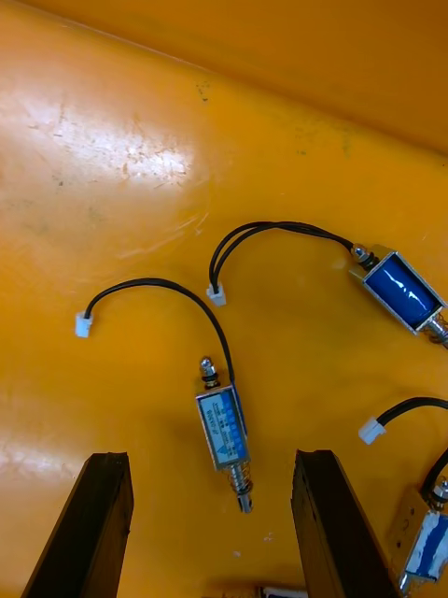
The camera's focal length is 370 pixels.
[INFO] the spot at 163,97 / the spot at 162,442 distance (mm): 126
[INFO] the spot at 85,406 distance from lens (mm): 139
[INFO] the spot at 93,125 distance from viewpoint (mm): 124
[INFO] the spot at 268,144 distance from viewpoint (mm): 128
